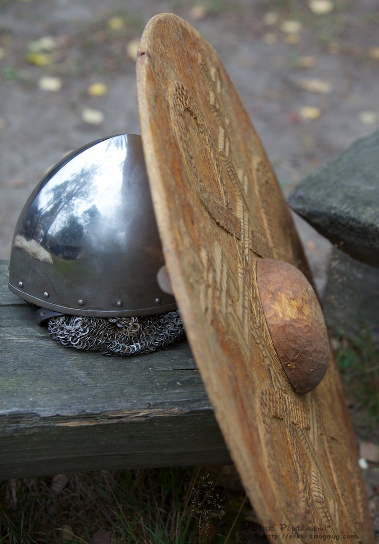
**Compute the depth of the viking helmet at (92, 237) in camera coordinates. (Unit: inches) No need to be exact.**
roughly 38 in

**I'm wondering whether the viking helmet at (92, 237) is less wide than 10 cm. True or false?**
false

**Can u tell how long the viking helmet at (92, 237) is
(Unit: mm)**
roughly 260 mm

